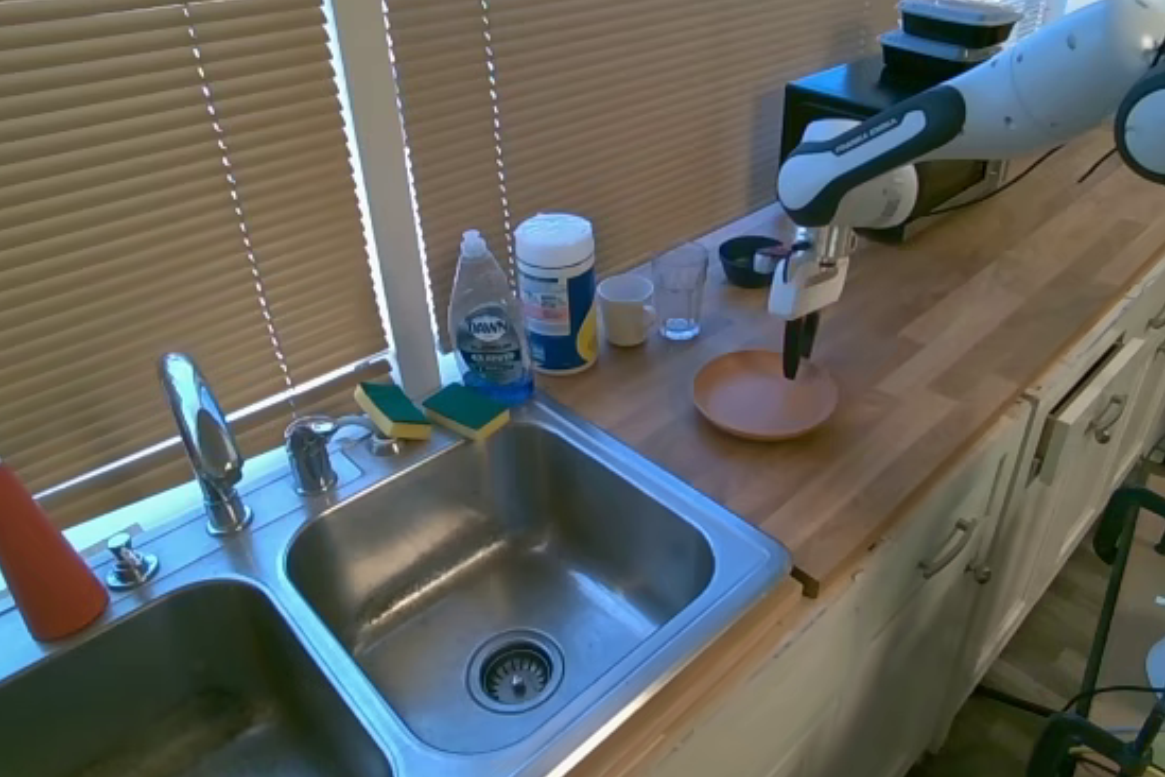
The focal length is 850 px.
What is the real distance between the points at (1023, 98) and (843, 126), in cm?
28.7
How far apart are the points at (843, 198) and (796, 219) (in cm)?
6.2
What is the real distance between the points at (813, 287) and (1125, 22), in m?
0.489
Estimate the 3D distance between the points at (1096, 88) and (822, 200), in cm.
29.5
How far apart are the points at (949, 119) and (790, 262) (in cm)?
29.0
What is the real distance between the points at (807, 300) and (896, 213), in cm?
16.4
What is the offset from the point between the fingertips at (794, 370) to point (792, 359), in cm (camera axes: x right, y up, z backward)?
-0.9, 1.6, 3.3
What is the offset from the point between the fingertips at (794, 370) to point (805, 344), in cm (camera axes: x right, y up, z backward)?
1.6, 3.6, -0.5
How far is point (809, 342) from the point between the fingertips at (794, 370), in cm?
4.4
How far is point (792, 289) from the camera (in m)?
1.077
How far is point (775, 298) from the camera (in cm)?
108.9
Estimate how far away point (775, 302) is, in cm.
109.0
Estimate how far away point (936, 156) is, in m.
0.878
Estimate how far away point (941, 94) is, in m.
0.851
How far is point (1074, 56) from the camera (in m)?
0.758
